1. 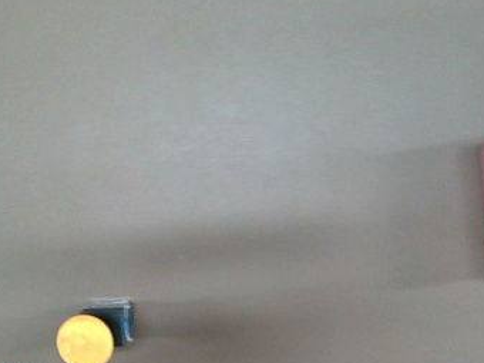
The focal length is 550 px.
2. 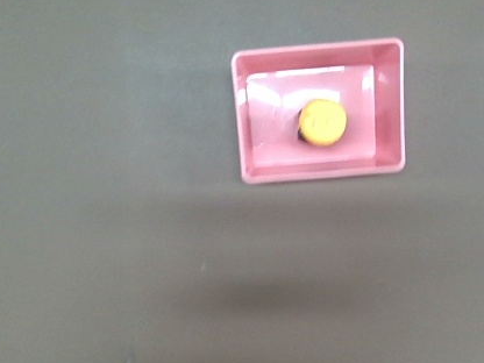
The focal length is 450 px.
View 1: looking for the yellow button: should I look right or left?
left
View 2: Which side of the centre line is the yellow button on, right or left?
right
